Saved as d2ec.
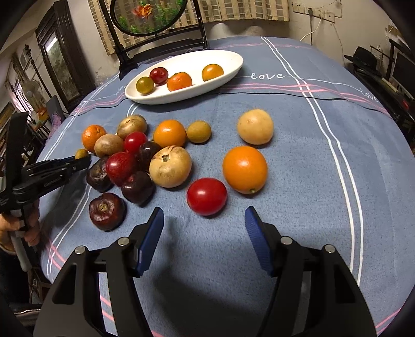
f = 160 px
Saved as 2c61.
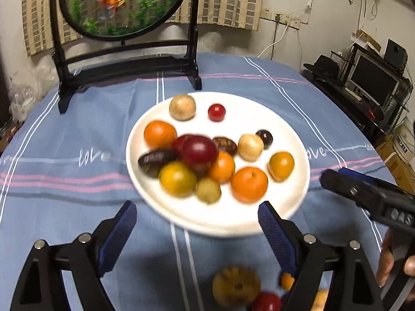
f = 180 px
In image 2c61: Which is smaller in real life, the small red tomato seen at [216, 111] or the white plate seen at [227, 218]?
The small red tomato
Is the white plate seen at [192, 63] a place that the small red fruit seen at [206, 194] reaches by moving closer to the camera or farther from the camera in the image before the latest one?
Farther
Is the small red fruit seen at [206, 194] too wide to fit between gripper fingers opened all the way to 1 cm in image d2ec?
Yes
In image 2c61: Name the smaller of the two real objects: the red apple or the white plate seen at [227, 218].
The red apple
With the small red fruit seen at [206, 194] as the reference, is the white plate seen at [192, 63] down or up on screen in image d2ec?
Up
